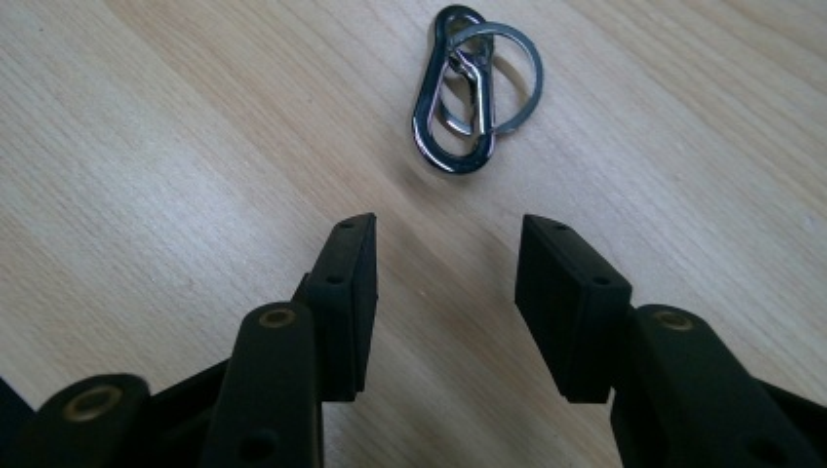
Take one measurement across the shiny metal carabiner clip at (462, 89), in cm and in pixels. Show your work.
Real size ≈ 1.9 cm
Edges: (419, 91), (491, 89)
Size in the image = √((491 − 419)² + (91 − 89)²) = 72 px
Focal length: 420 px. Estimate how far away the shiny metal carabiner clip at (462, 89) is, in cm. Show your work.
Depth = focal length × real size ÷ size in the image = 420 × 1.9 ÷ 72 = 11.1 cm
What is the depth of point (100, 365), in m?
0.11
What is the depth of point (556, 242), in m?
0.08
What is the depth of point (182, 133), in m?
0.12
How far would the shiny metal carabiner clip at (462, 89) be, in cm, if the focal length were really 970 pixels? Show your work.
Depth = focal length × real size ÷ size in the image = 970 × 1.9 ÷ 72 = 25.6 cm
